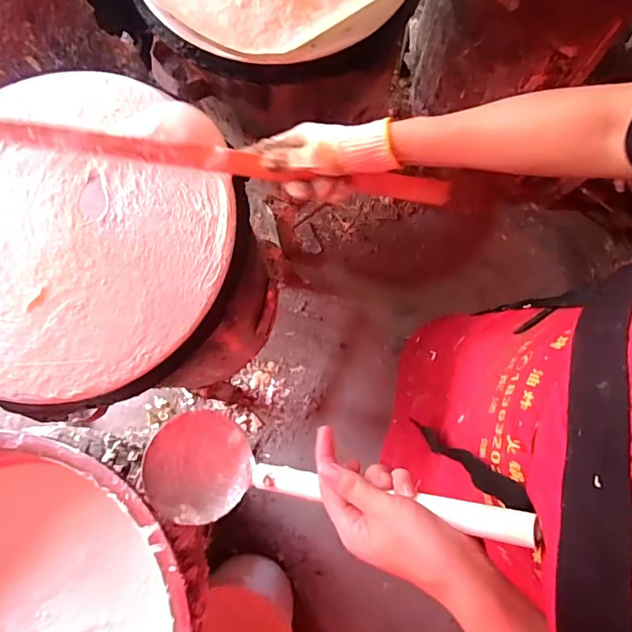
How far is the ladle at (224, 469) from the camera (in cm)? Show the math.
Endpoints: (142, 489), (534, 514)
True size ≈ 31.2 cm
Apparent size = √((534 - 142)² + (514 - 489)²) = 393 px
Focal length ≈ 490 px
Depth = focal length · true size / apparent size = 490 · 31.2 / 393 = 38.9 cm
